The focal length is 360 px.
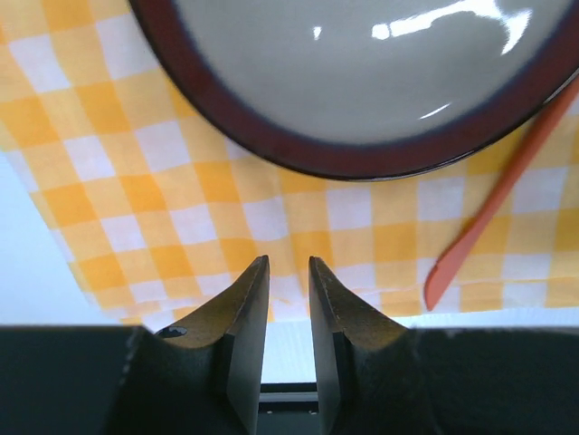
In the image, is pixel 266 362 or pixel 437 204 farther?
pixel 266 362

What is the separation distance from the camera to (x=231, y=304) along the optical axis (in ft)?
0.305

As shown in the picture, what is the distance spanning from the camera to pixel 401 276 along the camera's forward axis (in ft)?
0.712

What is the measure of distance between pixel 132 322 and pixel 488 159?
0.855 ft

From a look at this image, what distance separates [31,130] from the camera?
0.197 m

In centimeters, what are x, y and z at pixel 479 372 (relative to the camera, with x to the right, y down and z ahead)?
(1.7, 1.3, 3.1)

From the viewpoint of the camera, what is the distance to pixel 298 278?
224mm

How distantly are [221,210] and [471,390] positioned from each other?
19.0 centimetres

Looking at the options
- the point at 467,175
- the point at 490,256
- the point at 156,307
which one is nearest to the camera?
the point at 467,175

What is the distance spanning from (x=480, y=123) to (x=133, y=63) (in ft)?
0.548

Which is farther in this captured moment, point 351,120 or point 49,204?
point 49,204

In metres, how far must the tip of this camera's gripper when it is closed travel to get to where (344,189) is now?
0.065

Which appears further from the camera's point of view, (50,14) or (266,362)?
(266,362)

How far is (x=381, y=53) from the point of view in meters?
0.155

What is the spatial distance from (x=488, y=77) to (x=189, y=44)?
134mm

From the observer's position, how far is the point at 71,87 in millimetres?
182

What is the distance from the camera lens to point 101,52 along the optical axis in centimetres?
17.1

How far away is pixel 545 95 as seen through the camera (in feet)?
0.477

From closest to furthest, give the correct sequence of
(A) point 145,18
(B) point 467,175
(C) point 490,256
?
(A) point 145,18
(B) point 467,175
(C) point 490,256

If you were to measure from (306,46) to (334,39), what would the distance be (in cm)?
1.3

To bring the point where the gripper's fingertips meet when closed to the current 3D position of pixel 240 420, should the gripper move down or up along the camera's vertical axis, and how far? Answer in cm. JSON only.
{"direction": "down", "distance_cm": 2.8}

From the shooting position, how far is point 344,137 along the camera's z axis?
0.175 meters

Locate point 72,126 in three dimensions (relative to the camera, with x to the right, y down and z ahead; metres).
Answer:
(-0.120, -0.053, 0.194)

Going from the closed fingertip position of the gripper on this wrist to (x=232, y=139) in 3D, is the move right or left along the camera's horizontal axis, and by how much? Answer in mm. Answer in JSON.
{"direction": "left", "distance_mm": 27}

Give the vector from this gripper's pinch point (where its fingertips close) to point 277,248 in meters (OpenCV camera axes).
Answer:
(-0.007, -0.002, 0.066)

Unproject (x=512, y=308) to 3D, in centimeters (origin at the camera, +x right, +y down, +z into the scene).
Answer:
(13.9, 5.3, 22.0)

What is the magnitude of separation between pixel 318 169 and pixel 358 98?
0.038 m
